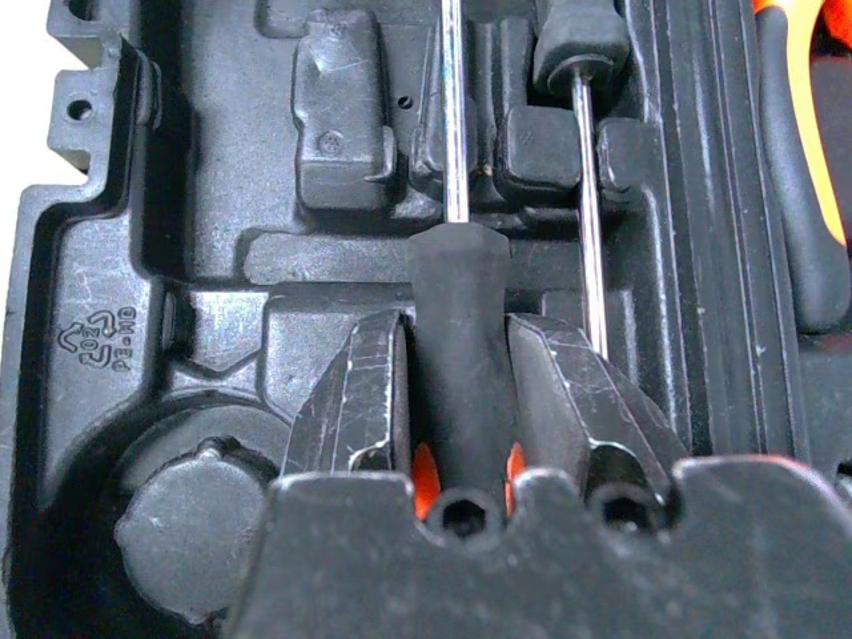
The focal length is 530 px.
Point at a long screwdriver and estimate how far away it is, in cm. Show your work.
Position in the image: (459, 262)
Endpoints: (409, 256), (508, 252)
Size in the image = sqrt((508 - 409)^2 + (256 - 252)^2) = 99 px
Physical size ≈ 2.0 cm
Distance = focal length * physical size / size in the image = 530 * 2.0 / 99 = 10.7 cm
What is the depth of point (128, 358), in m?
0.103
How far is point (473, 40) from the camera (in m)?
0.126
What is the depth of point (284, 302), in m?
0.108
